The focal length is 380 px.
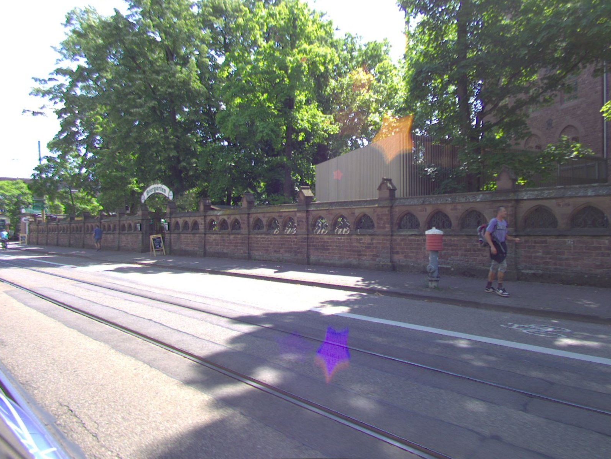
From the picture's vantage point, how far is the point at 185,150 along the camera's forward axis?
26423 mm

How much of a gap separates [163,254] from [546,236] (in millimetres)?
18381

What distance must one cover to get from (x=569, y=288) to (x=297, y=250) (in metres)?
8.66

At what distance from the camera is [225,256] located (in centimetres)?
1766

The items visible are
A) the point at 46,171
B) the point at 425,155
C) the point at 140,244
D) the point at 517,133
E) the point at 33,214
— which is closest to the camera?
the point at 517,133

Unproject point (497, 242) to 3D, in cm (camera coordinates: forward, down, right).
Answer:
(791, 27, 405)

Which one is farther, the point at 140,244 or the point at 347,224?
the point at 140,244

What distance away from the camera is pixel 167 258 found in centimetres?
1979

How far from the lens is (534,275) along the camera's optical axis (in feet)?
29.4

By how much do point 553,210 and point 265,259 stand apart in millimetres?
10264

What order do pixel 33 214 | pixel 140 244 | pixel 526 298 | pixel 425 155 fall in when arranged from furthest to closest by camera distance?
pixel 33 214 > pixel 140 244 > pixel 425 155 > pixel 526 298

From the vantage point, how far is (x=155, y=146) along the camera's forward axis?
23795mm

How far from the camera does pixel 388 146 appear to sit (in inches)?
540

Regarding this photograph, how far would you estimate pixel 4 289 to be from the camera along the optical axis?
998cm

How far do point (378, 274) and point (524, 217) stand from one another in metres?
4.24

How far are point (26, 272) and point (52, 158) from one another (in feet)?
101

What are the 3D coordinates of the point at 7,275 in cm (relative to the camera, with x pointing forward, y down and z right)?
(1356, 154, -1027)

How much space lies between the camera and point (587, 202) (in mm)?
8258

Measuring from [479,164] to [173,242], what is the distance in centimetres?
1597

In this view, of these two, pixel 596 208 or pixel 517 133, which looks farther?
pixel 517 133

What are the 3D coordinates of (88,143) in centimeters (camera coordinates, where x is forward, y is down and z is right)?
(3395, -730, -1886)

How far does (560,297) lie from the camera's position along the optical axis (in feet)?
24.7

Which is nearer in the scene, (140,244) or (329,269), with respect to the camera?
(329,269)
